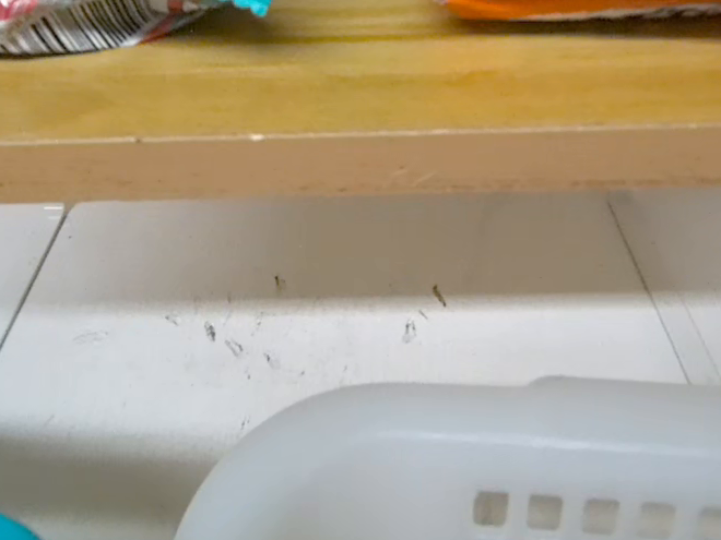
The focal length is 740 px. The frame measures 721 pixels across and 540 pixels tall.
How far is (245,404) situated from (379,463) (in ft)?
0.48

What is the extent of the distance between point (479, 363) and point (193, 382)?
112mm

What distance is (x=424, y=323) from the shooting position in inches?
12.24

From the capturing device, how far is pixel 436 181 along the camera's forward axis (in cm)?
11.6

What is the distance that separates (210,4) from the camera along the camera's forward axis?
0.14m

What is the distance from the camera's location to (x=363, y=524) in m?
0.15

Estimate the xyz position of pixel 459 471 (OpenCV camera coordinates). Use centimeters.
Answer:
(1.9, 3.5, 14.6)

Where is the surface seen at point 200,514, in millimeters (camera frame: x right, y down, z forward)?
(-28, 40, 133)

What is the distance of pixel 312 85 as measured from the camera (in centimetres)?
12.3

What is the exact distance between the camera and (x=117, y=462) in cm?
26.7

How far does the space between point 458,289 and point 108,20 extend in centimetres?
22.0

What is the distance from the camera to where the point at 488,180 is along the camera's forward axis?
0.381ft

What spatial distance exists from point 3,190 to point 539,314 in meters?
0.24

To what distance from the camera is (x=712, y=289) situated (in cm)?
32.1

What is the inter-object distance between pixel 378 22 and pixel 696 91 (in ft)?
0.19

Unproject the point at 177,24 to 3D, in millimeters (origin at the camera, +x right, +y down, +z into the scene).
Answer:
(-35, -45, 136)

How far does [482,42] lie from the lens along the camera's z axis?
5.24 inches

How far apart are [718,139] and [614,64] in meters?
0.02

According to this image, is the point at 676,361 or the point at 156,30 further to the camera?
the point at 676,361
